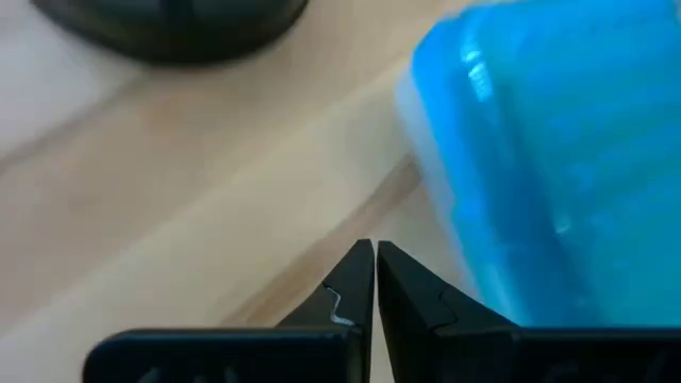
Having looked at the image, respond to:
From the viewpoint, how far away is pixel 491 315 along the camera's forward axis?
0.06 meters

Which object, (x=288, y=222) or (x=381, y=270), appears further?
(x=288, y=222)

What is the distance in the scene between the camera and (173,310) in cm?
12.3

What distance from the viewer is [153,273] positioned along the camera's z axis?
0.401 ft

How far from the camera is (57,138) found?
4.68 inches

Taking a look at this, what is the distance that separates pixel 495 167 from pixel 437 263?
0.05 m

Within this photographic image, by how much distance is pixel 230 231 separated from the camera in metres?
0.13

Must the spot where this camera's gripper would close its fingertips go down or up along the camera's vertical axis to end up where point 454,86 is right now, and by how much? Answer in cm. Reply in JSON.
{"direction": "up", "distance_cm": 5.7}

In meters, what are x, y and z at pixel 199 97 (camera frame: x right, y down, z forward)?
(-0.057, -0.039, 0.135)

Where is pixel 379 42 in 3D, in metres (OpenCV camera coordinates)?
(0.017, -0.072, 0.161)

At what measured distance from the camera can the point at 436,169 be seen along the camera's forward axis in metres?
0.16

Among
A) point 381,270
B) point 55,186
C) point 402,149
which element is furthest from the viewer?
point 402,149

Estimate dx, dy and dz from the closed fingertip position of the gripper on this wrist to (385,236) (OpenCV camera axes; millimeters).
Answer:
(8, -1, 37)

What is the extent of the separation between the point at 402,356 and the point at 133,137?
0.12 m

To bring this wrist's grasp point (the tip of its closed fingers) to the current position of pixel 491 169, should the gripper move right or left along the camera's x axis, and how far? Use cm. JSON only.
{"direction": "right", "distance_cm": 4.0}

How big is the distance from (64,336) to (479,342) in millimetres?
133

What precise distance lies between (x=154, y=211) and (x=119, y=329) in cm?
4.2

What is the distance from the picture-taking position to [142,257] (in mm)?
122

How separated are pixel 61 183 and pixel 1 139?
2.2 cm

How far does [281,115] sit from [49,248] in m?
0.09

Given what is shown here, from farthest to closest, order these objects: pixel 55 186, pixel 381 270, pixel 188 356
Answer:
pixel 55 186
pixel 381 270
pixel 188 356

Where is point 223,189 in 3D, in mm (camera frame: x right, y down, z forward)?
(-46, -2, 133)

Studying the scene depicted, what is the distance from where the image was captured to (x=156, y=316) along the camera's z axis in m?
0.12

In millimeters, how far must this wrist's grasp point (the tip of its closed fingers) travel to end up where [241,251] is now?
54

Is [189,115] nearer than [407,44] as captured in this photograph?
Yes

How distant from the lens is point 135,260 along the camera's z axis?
121mm

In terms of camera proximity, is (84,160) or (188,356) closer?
(188,356)
